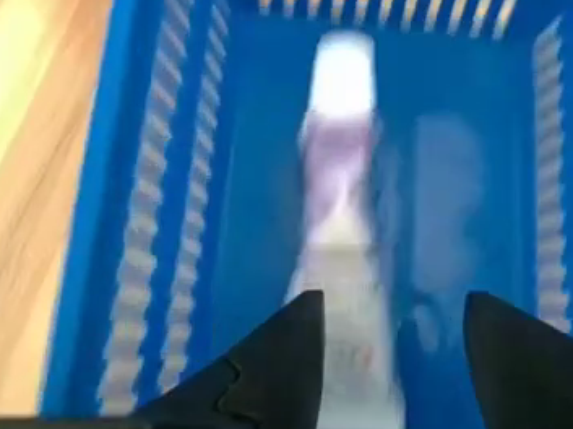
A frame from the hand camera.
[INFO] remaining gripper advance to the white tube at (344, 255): 0.015 m
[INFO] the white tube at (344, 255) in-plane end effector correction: Left 0.011 m and up 0.008 m
